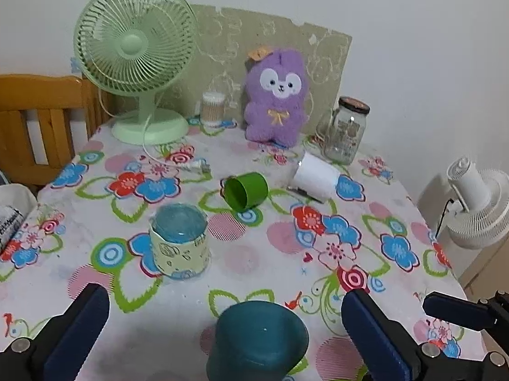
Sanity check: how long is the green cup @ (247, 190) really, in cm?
around 7.0 cm
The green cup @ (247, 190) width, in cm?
around 5.0 cm
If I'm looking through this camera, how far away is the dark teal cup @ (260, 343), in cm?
around 16.3 cm
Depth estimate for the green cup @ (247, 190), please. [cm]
around 39.9 cm
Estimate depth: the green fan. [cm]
around 37.5 cm
